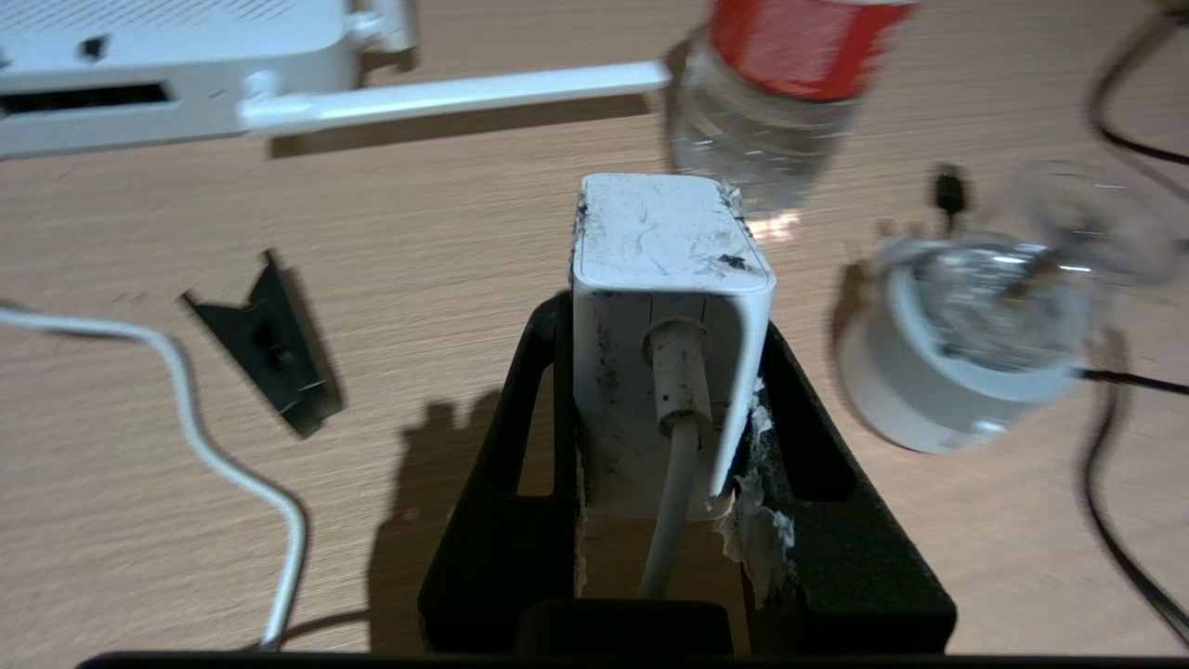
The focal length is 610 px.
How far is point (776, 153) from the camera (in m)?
0.214
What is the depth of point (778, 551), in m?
0.077
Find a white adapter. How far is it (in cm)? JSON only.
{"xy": [666, 263], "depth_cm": 9.0}
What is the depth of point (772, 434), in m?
0.094
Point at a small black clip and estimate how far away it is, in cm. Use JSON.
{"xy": [266, 333], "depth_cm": 18.7}
